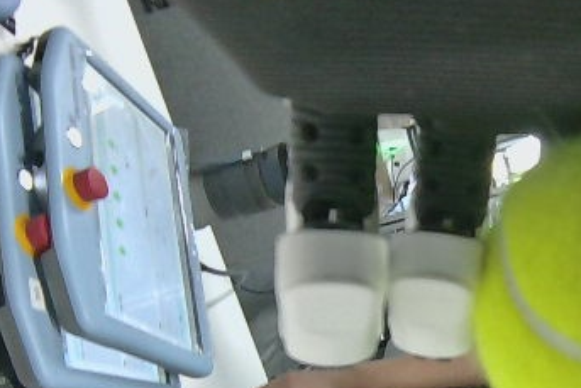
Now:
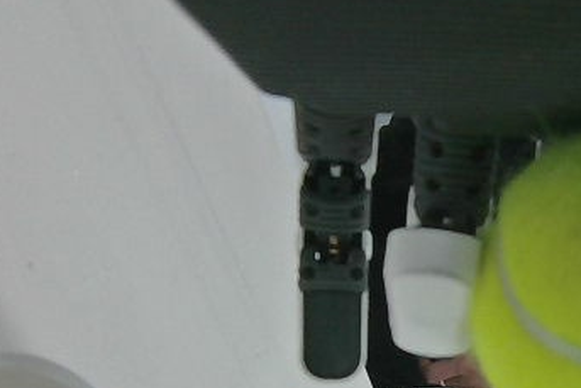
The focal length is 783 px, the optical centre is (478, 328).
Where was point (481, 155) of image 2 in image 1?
moved
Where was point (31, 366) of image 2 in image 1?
out of view
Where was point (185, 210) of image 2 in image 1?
out of view
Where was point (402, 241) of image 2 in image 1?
moved
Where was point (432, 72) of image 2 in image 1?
on the gripper
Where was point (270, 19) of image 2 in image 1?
on the gripper
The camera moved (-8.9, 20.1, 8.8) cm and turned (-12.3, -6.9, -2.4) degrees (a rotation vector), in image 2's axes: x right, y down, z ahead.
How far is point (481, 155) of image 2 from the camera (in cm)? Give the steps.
Same point in image 1: it moved, so can't triangulate
Depth ≈ 13.7 cm
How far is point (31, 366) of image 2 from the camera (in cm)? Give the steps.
Same point in image 1: out of view, so can't triangulate
Depth ≈ 22.1 cm
